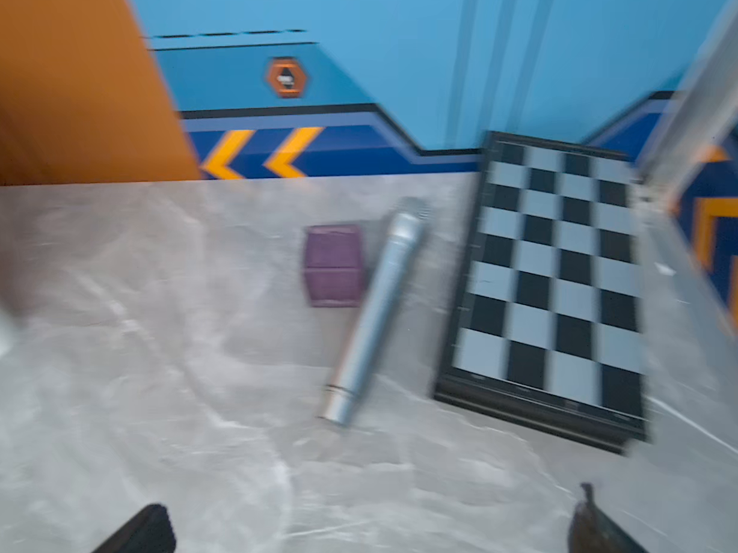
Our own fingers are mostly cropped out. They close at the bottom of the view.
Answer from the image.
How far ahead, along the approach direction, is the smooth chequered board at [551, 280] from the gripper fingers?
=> Around 10.8 in.
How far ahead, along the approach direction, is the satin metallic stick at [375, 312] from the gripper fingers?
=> Around 10.2 in.
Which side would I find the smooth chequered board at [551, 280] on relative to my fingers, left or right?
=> Right.
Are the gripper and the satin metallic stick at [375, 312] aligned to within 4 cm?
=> Nope.
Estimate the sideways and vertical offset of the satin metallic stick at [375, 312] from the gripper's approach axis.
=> 0.2 in to the right, 3.5 in down.
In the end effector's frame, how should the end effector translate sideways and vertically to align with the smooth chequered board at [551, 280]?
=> 6.5 in to the right, 2.6 in down.
